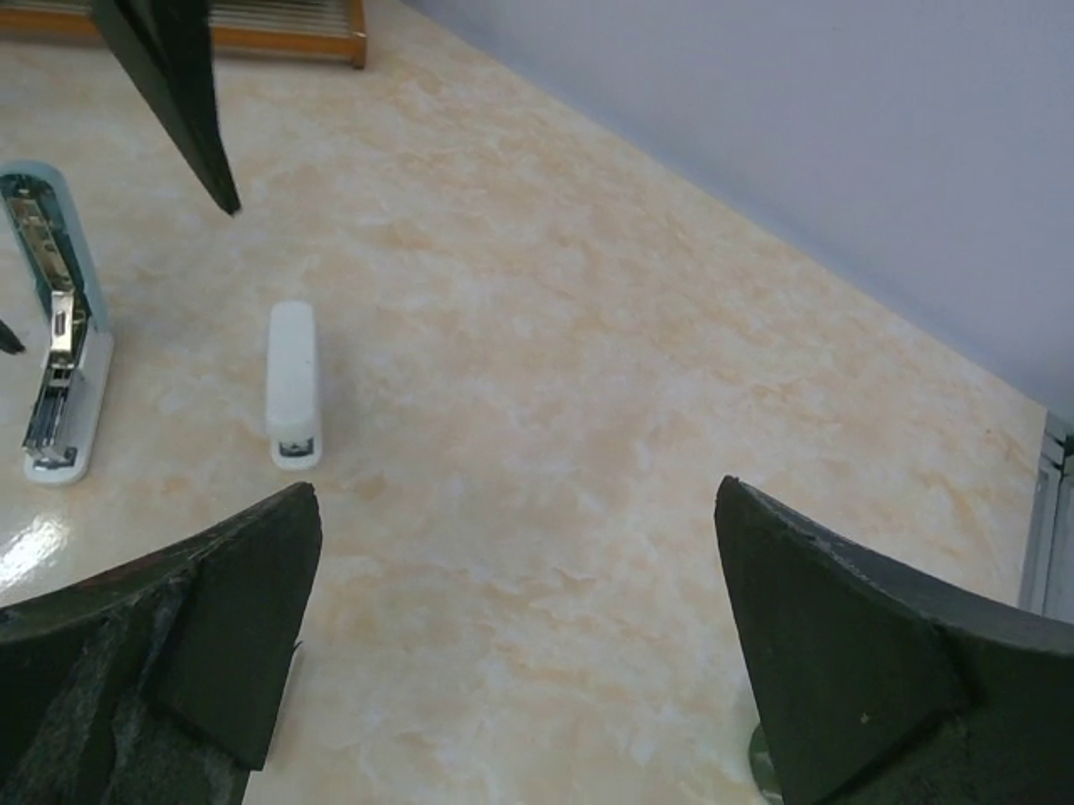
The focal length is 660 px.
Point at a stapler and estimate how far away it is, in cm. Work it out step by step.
Location: (39, 205)
Edges: (48, 165), (75, 480)
Apparent size = sqrt((75 - 48)**2 + (480 - 165)**2) = 316 px
Actual size ~ 16.7 cm
Distance = focal length * actual size / apparent size = 660 * 16.7 / 316 = 34.9 cm
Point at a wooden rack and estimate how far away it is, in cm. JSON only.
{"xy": [252, 29], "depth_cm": 54.6}
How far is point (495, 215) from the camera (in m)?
0.547
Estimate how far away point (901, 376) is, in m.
0.571
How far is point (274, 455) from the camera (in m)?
0.403
